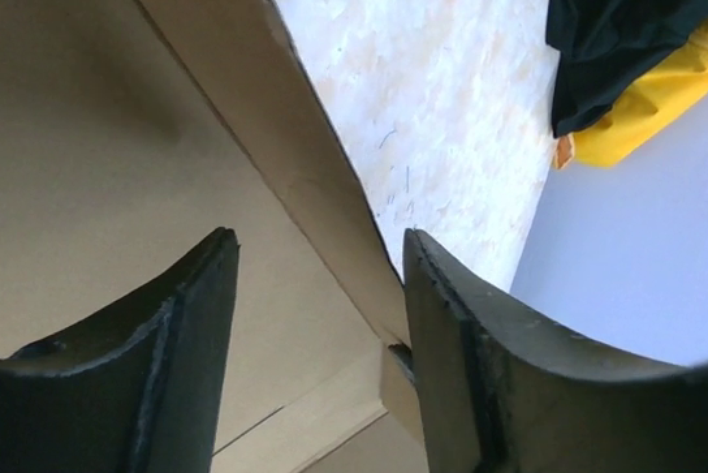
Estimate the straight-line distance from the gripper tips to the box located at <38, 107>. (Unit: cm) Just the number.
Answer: 11.1
